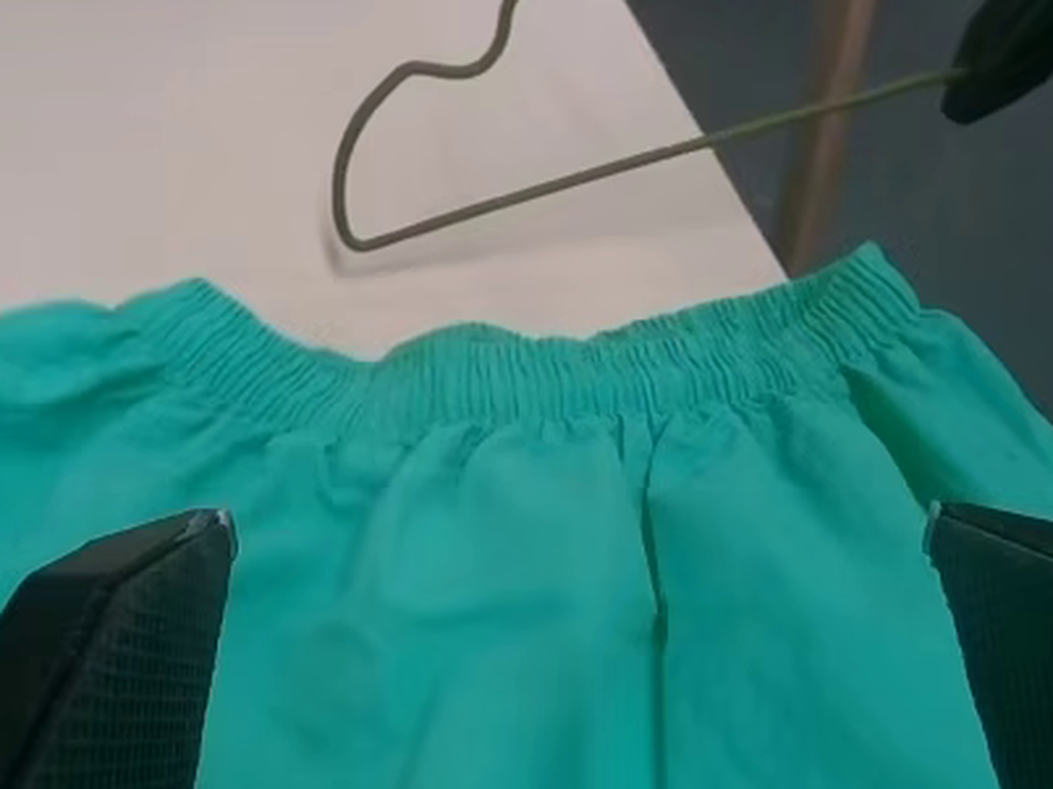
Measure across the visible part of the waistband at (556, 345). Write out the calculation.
Actual span: about 19.3 cm
Edge pixels: (168, 365), (901, 328)
Span in the image = sqrt((901 - 168)^2 + (365 - 328)^2) = 734 px
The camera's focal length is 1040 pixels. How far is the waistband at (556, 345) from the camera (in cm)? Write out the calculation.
Depth = focal length * actual span / span in the image = 1040 * 19.3 / 734 = 27.3 cm
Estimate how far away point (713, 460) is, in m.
0.25
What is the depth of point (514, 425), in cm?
25.6
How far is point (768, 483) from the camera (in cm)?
24.3
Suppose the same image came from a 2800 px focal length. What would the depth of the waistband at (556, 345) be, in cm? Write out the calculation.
Depth = focal length * actual span / span in the image = 2800 * 19.3 / 734 = 73.6 cm
